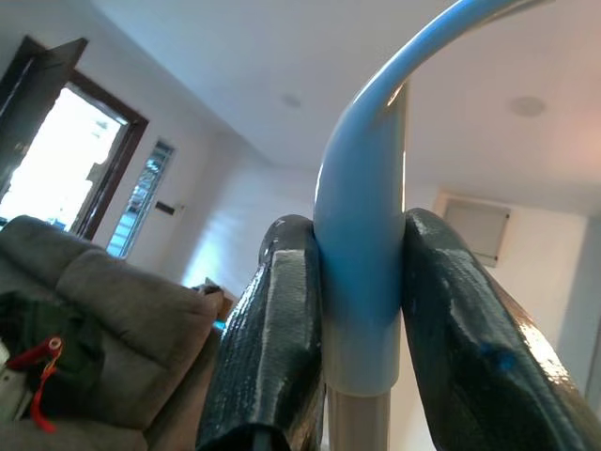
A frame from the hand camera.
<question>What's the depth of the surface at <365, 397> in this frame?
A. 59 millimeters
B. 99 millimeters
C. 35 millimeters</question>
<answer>B</answer>
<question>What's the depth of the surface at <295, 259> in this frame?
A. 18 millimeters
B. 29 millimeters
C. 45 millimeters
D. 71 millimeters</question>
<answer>D</answer>
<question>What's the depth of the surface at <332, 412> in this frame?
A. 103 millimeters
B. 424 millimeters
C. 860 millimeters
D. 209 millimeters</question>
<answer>A</answer>
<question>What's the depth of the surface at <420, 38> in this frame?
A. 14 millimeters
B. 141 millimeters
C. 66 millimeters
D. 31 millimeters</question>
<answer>C</answer>
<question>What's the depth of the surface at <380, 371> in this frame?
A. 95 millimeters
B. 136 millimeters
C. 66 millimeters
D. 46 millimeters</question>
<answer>A</answer>
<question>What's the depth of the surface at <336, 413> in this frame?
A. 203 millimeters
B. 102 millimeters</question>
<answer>B</answer>
